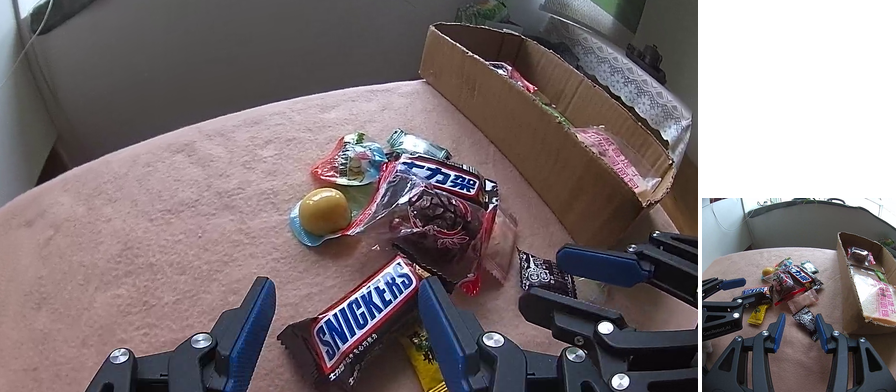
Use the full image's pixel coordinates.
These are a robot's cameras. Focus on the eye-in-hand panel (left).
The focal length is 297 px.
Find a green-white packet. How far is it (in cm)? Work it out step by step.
Location: (415, 145)
Opposite edges: (387, 138), (451, 157)
Size in pixels = √((451 - 387)² + (157 - 138)²) = 67 px
Actual size ≈ 4.9 cm
Distance from the camera = focal length × actual size / size in pixels = 297 × 4.9 / 67 = 21.7 cm
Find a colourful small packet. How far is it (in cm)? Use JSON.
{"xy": [352, 164], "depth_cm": 17.6}
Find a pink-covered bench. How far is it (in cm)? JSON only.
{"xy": [136, 232], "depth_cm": 15.2}
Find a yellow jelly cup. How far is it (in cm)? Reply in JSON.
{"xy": [324, 211], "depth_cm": 15.5}
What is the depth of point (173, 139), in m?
0.210
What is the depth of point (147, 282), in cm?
13.3
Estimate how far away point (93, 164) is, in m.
0.189
